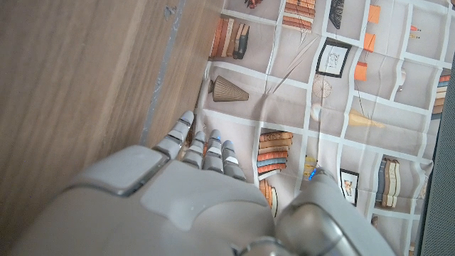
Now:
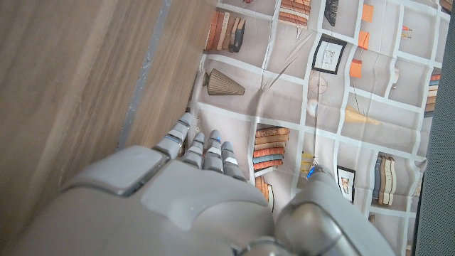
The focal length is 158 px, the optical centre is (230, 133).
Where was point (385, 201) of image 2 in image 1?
[389, 203]
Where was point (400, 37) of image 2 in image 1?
[408, 38]
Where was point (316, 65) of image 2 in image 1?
[320, 69]
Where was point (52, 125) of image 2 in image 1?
[84, 159]
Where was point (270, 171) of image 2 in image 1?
[274, 174]
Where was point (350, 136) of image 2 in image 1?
[354, 140]
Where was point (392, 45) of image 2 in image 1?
[399, 47]
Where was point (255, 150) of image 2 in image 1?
[259, 154]
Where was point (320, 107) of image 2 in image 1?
[323, 111]
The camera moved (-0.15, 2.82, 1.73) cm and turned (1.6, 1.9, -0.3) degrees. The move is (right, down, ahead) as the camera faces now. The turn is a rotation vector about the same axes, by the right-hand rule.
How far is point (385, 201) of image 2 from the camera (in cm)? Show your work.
Match in image 1: (389, 203)
Lens distortion: small, but non-square pixels can throw off triangulation
Depth ≈ 55.0 cm
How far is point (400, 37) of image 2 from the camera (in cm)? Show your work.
Match in image 1: (408, 38)
Lens distortion: small, but non-square pixels can throw off triangulation
Depth ≈ 57.1 cm
